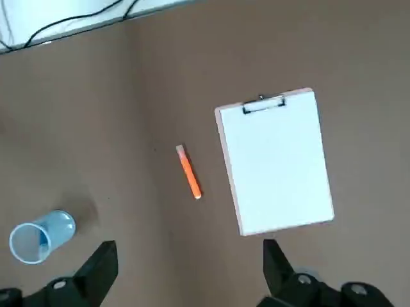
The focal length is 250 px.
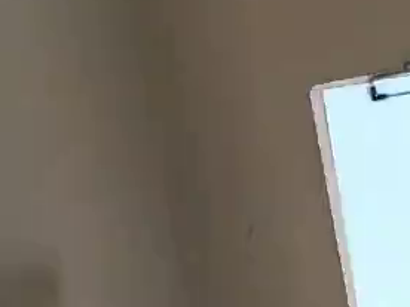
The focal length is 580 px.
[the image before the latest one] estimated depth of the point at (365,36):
540 millimeters
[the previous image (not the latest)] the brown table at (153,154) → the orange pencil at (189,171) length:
95 millimeters
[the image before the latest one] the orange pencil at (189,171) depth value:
580 millimeters
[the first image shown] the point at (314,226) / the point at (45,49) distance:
762 millimeters
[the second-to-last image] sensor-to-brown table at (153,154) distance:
587 millimeters
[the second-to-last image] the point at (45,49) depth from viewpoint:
581 millimeters
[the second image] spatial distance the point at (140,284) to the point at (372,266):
252 millimeters
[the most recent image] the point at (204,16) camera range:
633 millimeters
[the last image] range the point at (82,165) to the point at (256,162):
188 millimeters
